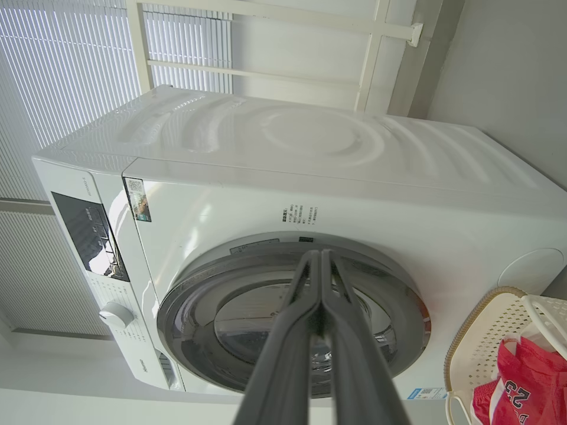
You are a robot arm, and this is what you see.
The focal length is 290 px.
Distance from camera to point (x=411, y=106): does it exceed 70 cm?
yes
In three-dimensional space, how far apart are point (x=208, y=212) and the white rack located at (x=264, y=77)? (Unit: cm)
96.7
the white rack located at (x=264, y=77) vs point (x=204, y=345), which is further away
white rack located at (x=264, y=77)
